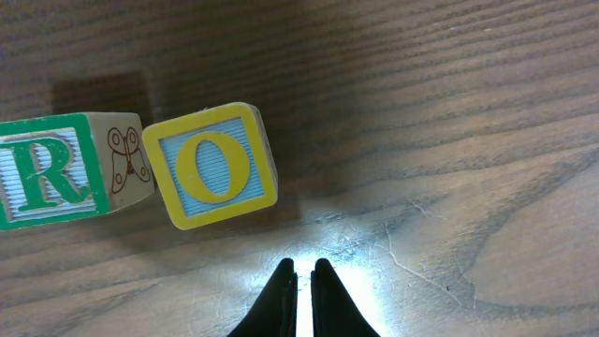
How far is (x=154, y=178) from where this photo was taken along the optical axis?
0.112 metres

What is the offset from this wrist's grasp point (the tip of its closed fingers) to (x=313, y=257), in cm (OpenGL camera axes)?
(0.5, -0.2, -2.5)

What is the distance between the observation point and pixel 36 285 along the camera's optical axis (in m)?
0.113

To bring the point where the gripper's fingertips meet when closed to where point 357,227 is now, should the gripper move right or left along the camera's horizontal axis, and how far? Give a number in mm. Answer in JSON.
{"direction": "right", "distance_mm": 23}

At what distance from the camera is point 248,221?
116 millimetres

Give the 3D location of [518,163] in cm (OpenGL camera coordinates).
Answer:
(8.7, 0.2, -12.1)

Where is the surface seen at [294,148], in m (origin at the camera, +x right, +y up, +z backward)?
(-0.003, 0.007, -0.113)

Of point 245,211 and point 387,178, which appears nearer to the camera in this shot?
point 245,211

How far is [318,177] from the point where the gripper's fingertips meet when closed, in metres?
0.037

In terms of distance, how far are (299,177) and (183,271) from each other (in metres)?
0.058

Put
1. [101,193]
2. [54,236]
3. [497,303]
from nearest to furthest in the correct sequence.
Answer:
[101,193] < [54,236] < [497,303]

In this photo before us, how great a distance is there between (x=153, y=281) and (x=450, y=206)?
4.74 inches

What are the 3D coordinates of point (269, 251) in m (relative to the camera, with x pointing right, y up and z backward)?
(-0.013, -0.032, -0.118)

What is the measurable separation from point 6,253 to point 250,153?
10.5cm

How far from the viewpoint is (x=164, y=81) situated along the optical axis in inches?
4.13

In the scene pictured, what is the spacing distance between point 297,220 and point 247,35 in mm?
69

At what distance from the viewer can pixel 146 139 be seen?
0.259ft

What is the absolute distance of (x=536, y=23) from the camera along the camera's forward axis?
0.367ft

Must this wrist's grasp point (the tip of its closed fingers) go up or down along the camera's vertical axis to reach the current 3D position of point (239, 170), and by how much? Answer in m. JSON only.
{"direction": "up", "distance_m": 0.033}

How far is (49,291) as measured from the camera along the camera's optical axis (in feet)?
0.374

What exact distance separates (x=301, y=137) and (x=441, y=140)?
0.054m

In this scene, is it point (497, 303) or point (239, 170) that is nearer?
point (239, 170)

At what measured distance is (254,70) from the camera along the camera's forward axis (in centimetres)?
10.7

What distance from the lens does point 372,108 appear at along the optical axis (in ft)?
0.369

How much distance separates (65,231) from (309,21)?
11.7cm

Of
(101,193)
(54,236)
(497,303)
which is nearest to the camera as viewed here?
(101,193)

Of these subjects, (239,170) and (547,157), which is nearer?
(239,170)
